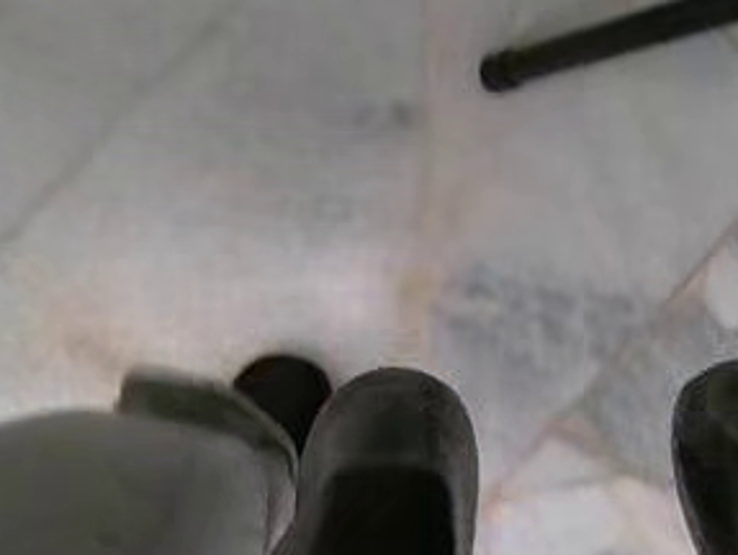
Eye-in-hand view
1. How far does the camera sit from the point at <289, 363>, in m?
The distance from the camera to the point at <289, 363> is 0.628m.
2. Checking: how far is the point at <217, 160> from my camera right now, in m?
The estimated depth of the point at <217, 160> from the camera is 0.627m.
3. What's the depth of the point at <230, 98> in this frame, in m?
The photo places the point at <230, 98> at a depth of 0.628m.
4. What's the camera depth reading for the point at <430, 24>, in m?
The point at <430, 24> is at a depth of 0.632m.
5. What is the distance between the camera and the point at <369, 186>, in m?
Along the camera's viewing axis, the point at <369, 186> is 0.629m out.
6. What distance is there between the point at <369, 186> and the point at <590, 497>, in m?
The estimated distance from the point at <590, 497> to the point at <369, 186> is 0.238m.
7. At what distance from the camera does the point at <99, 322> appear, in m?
From where the picture was taken, the point at <99, 322> is about 0.627m away.
